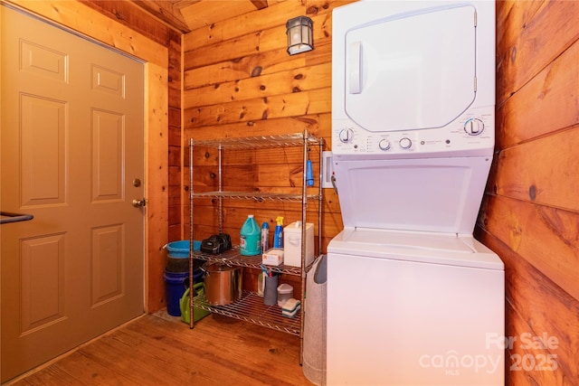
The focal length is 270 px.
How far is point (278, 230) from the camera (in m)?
1.776
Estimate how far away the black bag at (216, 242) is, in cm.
184.3
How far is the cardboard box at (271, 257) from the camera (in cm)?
161.3
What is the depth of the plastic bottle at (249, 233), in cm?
182.3
